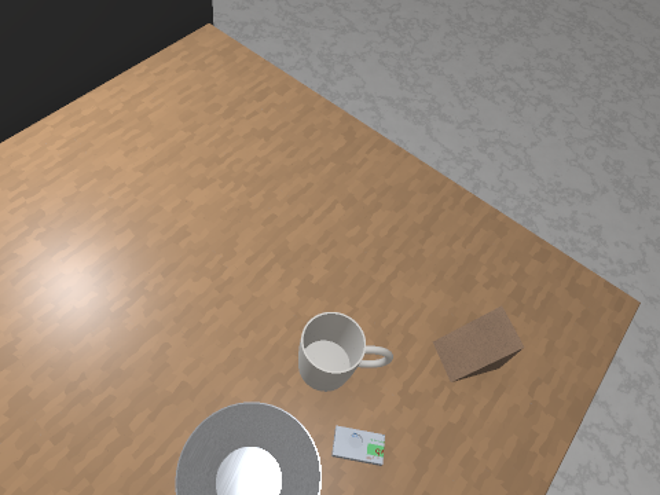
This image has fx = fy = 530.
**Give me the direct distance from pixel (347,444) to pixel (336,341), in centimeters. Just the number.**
13.4

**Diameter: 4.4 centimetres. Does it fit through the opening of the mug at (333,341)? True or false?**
True.

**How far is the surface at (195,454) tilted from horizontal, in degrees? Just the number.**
47

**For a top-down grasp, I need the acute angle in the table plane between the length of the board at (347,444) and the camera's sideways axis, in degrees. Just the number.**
8

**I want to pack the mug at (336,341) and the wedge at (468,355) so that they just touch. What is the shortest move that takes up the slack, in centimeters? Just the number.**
9.3

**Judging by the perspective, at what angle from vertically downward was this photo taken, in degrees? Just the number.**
34

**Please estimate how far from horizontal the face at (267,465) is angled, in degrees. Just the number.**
0

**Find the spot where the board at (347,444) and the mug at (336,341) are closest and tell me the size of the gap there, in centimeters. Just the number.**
4.5

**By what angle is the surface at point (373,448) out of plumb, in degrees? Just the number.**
90

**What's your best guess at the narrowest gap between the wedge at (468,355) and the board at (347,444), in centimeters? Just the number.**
12.3

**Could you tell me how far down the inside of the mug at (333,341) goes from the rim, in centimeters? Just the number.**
7.7

